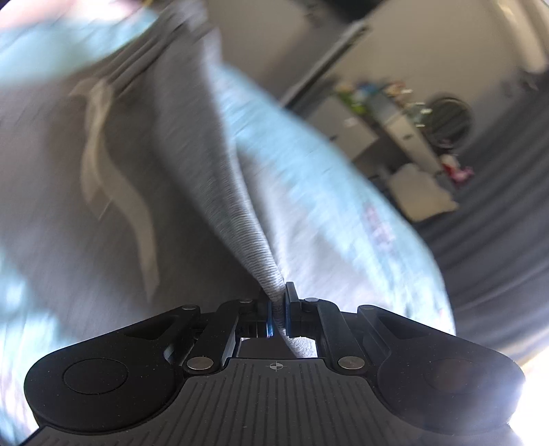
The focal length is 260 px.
distance from camera to the spot at (358, 227)	487 millimeters.
range delta the spot at (329, 214) minus the spot at (97, 247)	264 millimeters.
the spot at (258, 148) distance to camera	392 millimeters.
the spot at (378, 120)/the spot at (260, 131) farther from lens	The spot at (378, 120).
the spot at (398, 303) distance from lens	449 millimeters.
